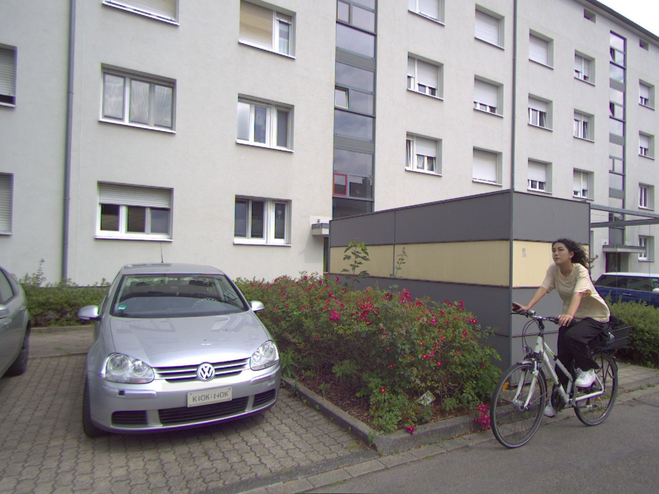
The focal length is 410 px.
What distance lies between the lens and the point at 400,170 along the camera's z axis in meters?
14.4

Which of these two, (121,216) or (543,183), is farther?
(543,183)

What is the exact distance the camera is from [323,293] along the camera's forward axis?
611 cm

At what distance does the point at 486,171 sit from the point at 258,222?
33.5 ft

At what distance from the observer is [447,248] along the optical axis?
18.2ft

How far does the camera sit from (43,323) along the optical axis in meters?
8.13

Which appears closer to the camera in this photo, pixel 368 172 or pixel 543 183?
pixel 368 172

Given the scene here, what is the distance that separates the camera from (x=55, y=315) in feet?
27.1

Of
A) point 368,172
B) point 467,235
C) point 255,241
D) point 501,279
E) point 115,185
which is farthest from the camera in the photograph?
point 368,172

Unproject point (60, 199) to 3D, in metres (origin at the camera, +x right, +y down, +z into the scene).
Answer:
(-6.32, -1.06, 9.62)

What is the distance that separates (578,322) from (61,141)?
10.9 meters

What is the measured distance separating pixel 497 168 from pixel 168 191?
1306 cm

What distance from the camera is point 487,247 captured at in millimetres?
4958

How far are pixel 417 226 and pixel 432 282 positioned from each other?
36.0 inches

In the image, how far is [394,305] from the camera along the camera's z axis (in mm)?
4356

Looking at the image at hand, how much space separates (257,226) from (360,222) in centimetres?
547

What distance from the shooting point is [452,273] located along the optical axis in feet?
17.9

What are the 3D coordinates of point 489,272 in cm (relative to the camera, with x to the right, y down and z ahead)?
(197, 30, 495)

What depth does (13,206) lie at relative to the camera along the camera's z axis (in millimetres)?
9173

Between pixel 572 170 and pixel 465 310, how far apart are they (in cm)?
1877

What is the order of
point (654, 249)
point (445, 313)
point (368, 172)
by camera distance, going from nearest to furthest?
point (445, 313) < point (368, 172) < point (654, 249)

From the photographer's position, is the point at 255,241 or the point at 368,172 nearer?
the point at 255,241

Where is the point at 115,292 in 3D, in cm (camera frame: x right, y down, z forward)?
(-228, 47, 435)
